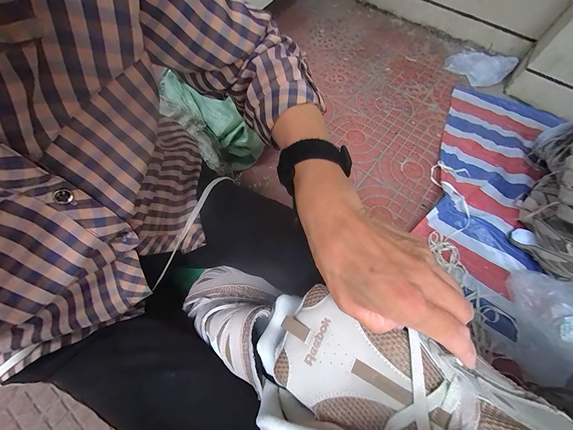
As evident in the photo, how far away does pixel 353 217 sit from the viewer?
178mm

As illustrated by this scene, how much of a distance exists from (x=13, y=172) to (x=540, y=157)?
1233 mm

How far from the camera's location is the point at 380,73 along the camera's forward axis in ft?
3.66

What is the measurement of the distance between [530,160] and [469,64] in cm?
51.7

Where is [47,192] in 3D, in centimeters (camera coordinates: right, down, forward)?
(-17.9, -1.7, 18.2)

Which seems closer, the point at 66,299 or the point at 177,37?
the point at 177,37

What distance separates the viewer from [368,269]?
0.526 ft

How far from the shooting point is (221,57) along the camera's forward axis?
227mm

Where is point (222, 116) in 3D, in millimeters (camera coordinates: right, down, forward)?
(-183, -278, 691)

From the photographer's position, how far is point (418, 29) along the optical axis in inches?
49.10

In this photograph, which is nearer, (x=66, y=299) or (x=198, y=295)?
(x=66, y=299)

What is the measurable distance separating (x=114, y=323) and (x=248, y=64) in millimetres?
316

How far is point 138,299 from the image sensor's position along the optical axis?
0.28 metres

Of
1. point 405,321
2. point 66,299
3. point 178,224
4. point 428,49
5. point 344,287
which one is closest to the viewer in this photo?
point 405,321

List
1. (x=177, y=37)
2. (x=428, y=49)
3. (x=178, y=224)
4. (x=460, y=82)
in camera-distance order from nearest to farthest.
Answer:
(x=177, y=37) → (x=178, y=224) → (x=460, y=82) → (x=428, y=49)

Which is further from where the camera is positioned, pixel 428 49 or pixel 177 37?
pixel 428 49

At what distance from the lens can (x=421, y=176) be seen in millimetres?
871

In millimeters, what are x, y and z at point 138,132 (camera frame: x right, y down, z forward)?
(-127, -70, 209)

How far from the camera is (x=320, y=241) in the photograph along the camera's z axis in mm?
178

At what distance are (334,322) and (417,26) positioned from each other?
62.57 inches

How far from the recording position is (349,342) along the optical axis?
0.19m

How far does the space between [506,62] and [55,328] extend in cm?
157.0

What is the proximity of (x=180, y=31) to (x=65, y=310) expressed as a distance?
29.7cm
